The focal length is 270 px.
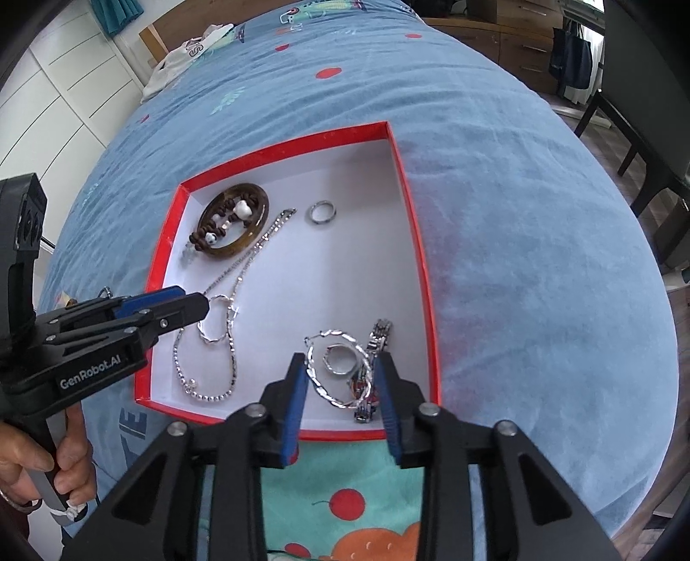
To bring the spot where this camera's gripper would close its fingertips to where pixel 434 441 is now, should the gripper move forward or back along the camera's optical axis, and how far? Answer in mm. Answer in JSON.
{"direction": "back", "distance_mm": 66}

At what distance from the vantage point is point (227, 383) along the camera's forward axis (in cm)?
16.8

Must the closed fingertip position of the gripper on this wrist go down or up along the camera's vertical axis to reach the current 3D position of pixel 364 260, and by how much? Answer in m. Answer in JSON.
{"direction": "up", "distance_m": 0.057}

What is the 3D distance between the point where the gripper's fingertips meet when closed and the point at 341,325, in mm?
37

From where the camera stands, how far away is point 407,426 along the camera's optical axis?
0.072m

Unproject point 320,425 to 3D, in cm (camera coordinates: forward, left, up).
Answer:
(14.3, 1.2, -8.0)

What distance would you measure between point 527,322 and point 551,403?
0.052 m

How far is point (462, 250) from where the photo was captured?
155 millimetres

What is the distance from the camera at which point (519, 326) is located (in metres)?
0.128

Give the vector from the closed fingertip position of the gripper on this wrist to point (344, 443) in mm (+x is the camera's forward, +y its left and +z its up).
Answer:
(3, -1, -50)

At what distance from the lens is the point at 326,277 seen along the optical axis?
177 millimetres

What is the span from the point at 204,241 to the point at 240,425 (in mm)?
182

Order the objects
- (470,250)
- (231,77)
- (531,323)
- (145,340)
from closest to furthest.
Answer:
(145,340) < (531,323) < (470,250) < (231,77)

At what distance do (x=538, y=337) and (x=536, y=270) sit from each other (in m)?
0.043

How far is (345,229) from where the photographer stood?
0.187m

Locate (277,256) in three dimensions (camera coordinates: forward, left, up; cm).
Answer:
(19.4, 4.8, 2.5)

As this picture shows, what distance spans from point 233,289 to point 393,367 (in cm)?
14.1

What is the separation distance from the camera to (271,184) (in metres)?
0.222

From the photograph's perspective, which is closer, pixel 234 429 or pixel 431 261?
pixel 234 429

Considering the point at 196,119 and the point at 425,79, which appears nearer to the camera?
the point at 425,79

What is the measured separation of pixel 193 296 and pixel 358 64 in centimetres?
42.9

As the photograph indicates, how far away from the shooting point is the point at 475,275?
0.147 meters

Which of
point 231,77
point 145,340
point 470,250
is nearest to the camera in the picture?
point 145,340

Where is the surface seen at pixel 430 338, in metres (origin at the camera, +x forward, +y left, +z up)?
(0.117, -0.042, -0.022)

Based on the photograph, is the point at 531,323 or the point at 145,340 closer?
the point at 145,340

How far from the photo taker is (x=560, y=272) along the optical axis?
5.09 inches

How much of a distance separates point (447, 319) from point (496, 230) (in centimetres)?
7.1
